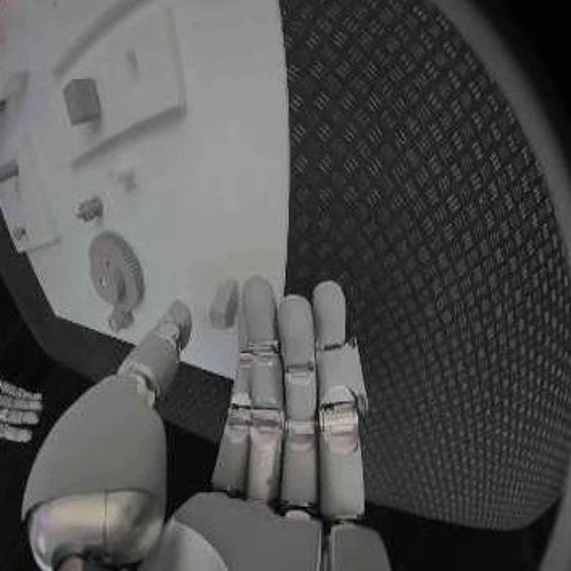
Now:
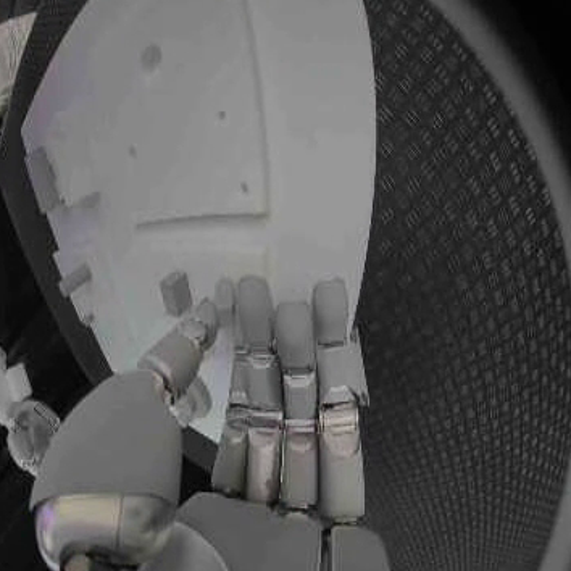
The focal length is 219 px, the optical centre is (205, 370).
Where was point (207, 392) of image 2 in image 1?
[134, 259]
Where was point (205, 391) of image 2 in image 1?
[132, 257]
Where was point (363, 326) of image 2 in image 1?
[296, 51]
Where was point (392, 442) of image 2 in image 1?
[389, 233]
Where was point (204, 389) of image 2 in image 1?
[130, 254]
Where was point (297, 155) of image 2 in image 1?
out of view
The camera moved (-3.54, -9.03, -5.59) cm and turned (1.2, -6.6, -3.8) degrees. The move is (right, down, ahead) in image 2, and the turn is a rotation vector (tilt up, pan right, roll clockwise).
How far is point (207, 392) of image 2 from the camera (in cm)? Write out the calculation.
In image 1: (134, 259)
Lens distortion: too large to triangulate
Depth ≈ 22.8 cm
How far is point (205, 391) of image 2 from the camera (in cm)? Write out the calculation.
In image 1: (132, 257)
Lens distortion: too large to triangulate
Depth ≈ 22.6 cm
